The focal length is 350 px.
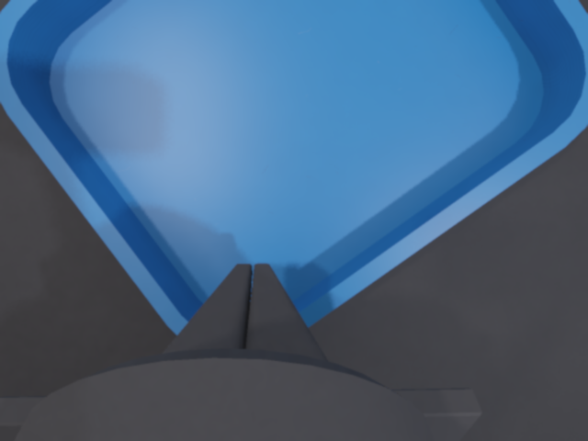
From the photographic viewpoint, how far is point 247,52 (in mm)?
151

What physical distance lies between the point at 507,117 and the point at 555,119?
0.02 metres

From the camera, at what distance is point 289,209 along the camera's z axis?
155mm

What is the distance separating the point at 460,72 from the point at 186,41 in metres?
0.12

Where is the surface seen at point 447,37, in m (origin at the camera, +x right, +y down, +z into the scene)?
(0.066, -0.078, 0.149)

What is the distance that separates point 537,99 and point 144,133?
0.561ft

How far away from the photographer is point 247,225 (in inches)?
6.14

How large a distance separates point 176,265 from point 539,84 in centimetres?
17.7

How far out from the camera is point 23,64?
139mm

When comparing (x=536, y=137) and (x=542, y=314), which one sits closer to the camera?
(x=536, y=137)

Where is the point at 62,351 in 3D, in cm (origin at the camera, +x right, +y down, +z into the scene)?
(-11.0, 6.2, 16.5)

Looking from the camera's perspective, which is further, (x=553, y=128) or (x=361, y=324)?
(x=361, y=324)

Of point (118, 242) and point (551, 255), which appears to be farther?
point (551, 255)

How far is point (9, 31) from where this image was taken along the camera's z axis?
13.1 cm

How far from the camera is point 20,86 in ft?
0.45

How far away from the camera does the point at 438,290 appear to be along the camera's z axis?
159mm

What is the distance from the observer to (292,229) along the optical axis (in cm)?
15.6

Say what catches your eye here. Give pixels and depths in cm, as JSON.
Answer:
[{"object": "tray", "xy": [288, 128], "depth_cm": 15.3}]
